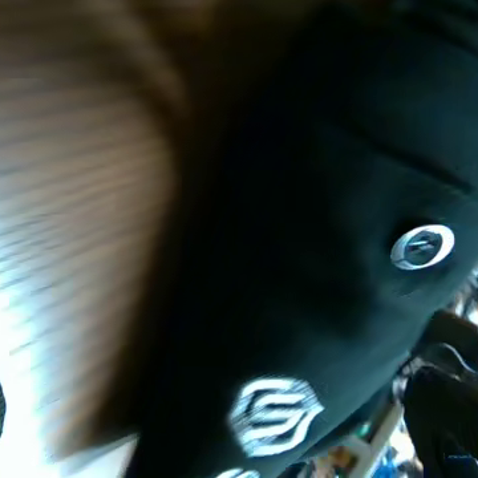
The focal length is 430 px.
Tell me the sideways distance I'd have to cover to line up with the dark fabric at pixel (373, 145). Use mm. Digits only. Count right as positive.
42

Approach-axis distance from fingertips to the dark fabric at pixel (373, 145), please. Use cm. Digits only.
3.3

